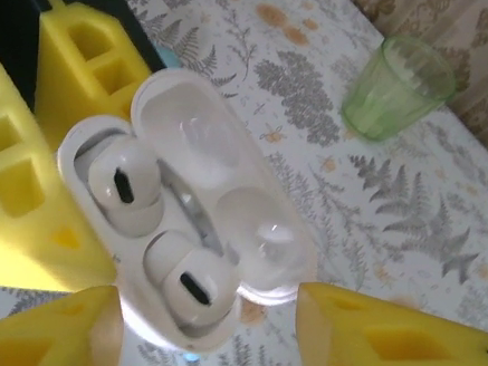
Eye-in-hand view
1. What is the camera-frame offset (left/right, up/down, forward/back) of the lid seen at x=182, y=117 relative to the charging case seen at x=225, y=198? (Unit: centimetres) No need to be exact.
left: 1 centimeter, then up: 2 centimeters, then forward: 0 centimeters
2. Is the earbud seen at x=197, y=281 small enough across to fit between gripper fingers set to 2.7 centimeters? Reply YES or NO.
YES
3. If the earbud seen at x=197, y=281 marks the destination, how far should the lid seen at x=182, y=117 travel left/right, up/down and forward/back as the camera sees it? (Unit: centimetres) No need to be exact.
right: 0 centimeters, then down: 4 centimeters, then back: 1 centimeter
